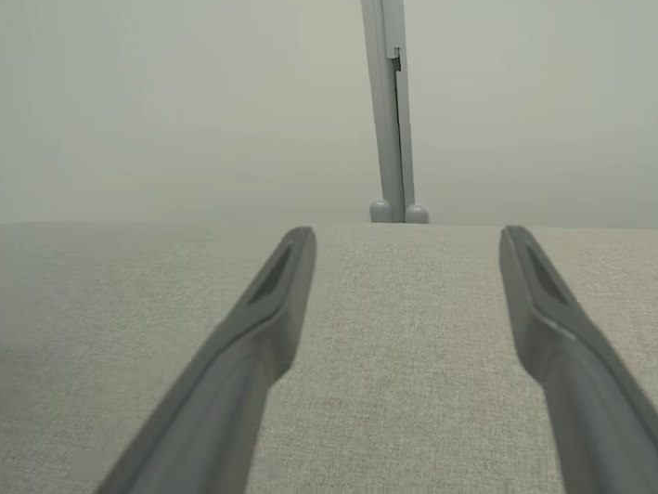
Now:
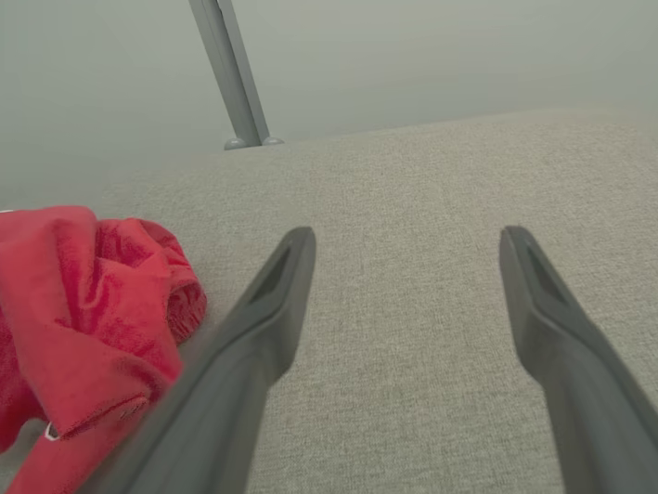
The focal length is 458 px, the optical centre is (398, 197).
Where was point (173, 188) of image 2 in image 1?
[353, 265]
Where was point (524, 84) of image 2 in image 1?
out of view
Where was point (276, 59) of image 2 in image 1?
[436, 138]
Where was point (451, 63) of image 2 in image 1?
[613, 163]
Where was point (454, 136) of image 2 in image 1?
[634, 256]
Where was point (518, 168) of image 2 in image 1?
out of view
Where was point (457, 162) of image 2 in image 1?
[644, 291]
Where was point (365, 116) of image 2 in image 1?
[512, 202]
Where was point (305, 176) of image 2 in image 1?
[482, 278]
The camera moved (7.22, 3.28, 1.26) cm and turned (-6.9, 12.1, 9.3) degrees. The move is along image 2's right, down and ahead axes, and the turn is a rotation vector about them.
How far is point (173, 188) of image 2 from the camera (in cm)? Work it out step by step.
In image 1: (353, 265)
Lens distortion: small
Corrected for the turn = (353, 265) rotated by (6.9, -12.1, -9.3) degrees = (261, 226)
Parallax in x = 261 - 173 = 88 px
Pixels from centre = 261 - 398 = -137 px
Depth = (focal length * move right - pixels from centre * move ahead) / parallax = (458 * 7.22 - (-137) * 1.26) / 88 = (3306.76 - (-172.62)) / 88 = 3479.38 / 88 = 39.5 cm
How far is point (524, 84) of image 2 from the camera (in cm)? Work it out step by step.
In image 1: out of view, so can't triangulate
Depth ~ 73.0 cm
